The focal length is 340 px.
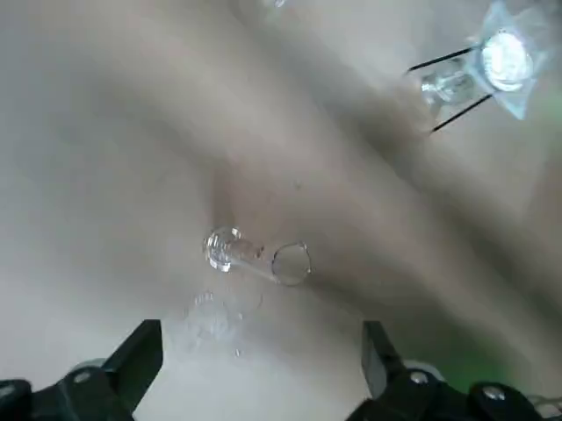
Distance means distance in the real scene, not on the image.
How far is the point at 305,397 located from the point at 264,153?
0.358 meters

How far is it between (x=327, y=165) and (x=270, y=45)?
0.197m

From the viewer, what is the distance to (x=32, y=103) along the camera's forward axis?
388 mm

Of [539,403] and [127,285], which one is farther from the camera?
[539,403]

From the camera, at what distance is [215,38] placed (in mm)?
472

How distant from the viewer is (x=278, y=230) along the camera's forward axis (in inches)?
19.30

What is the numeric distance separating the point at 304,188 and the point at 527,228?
49.8 centimetres

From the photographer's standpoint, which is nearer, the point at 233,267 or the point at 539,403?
the point at 233,267

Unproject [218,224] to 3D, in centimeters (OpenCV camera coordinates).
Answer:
(-8.6, 1.3, 45.9)

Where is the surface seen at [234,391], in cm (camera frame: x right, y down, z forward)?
(-6.5, 23.7, 45.4)

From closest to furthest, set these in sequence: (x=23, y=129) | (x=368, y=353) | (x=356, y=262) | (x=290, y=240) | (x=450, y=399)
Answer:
1. (x=450, y=399)
2. (x=368, y=353)
3. (x=23, y=129)
4. (x=290, y=240)
5. (x=356, y=262)

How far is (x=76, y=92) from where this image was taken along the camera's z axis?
1.331 ft

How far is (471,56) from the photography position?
0.473 meters

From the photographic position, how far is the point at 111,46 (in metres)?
0.423

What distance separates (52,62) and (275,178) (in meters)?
0.305

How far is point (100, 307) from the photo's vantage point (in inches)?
15.84

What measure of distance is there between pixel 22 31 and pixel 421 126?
58.5 centimetres

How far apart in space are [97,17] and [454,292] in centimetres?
68.4

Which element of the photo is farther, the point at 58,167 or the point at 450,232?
the point at 450,232

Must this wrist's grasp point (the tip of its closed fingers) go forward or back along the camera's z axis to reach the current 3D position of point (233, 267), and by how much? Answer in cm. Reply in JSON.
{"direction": "forward", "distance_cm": 30.7}

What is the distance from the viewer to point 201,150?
0.457 metres

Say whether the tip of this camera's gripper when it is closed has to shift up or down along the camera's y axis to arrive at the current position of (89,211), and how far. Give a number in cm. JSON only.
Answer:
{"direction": "up", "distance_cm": 5.5}

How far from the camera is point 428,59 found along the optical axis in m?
0.612

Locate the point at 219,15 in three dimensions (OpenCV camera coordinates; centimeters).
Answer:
(-8.8, -28.2, 47.6)

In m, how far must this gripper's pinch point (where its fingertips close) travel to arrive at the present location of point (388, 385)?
0.068

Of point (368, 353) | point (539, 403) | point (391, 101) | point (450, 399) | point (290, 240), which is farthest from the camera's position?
point (539, 403)

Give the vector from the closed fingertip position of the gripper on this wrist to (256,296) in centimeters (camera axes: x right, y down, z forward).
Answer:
(-2.7, 6.3, 31.7)
